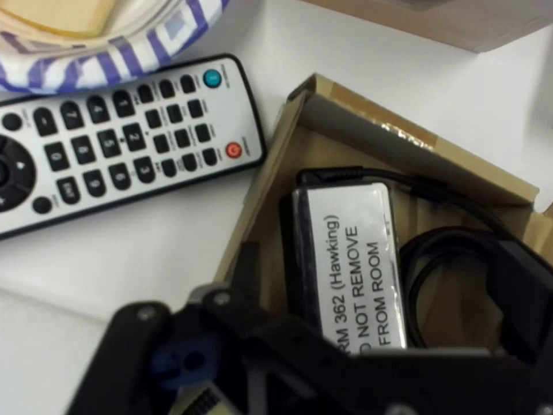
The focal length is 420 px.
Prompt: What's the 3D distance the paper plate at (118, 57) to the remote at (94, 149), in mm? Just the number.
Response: 39

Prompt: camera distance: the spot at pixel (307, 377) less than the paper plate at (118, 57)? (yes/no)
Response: yes

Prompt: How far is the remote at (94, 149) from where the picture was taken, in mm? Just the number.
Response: 182

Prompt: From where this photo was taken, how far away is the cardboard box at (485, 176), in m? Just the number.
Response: 0.203

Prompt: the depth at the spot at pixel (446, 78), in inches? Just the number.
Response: 9.4

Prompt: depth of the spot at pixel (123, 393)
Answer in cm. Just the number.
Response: 8.2

